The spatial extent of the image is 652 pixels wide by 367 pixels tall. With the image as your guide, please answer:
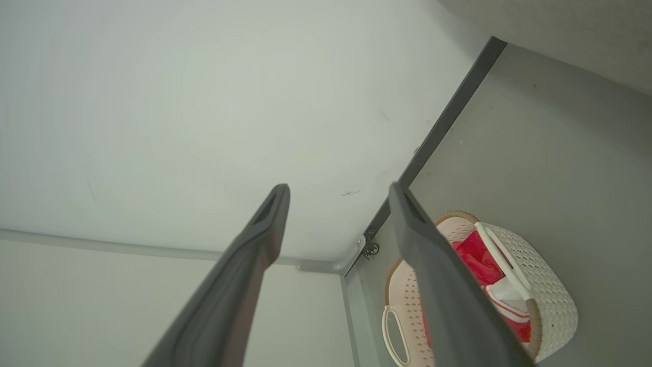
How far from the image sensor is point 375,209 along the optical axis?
837mm

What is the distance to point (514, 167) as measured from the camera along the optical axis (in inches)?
19.11

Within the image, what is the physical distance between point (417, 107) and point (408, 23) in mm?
192

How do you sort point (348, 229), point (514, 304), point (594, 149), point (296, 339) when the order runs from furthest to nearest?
point (348, 229) → point (296, 339) → point (594, 149) → point (514, 304)

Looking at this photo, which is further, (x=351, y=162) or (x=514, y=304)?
(x=351, y=162)

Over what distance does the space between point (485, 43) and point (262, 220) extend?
25.69 inches

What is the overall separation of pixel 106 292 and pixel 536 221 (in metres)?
1.021

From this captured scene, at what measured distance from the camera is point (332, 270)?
0.929 m

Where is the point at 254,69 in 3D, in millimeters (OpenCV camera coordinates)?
(-141, -223, 499)

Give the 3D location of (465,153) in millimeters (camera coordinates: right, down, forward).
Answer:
(337, -67, 602)

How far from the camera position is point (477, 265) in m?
0.376

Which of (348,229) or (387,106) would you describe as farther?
(348,229)

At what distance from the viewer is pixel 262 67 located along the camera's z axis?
49.7cm

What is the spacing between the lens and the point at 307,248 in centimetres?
92.4

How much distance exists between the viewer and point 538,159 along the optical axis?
446mm

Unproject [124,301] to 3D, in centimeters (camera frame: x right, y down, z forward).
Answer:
(-54.8, 32.6, 66.2)

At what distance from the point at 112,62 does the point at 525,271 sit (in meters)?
0.745

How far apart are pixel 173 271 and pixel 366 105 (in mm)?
743

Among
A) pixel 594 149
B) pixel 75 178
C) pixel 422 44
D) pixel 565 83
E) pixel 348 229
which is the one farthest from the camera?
pixel 348 229

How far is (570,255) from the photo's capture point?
1.232ft

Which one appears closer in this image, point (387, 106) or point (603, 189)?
point (603, 189)

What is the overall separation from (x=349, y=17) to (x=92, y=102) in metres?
0.532

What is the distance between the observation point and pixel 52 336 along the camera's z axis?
1.824 feet
